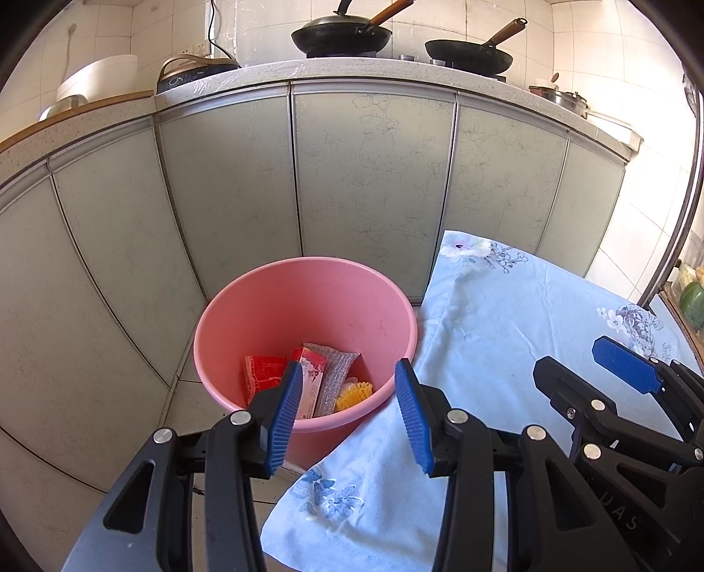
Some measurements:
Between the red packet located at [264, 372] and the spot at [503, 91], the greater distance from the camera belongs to the spot at [503, 91].
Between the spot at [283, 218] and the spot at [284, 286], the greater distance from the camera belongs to the spot at [283, 218].
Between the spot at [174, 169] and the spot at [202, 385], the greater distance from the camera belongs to the spot at [202, 385].
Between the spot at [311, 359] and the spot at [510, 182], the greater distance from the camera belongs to the spot at [510, 182].
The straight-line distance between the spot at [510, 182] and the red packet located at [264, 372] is 773 millimetres.
